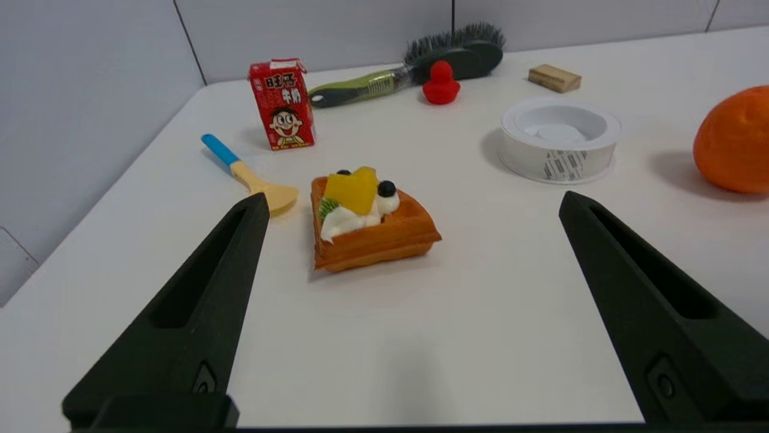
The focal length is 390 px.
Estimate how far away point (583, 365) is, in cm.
20.0
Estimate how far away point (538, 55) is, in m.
0.603
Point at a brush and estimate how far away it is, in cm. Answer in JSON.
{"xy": [468, 47], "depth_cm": 51.2}
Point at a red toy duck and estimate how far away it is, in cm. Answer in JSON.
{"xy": [441, 88], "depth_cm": 46.9}
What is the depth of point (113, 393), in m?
0.060
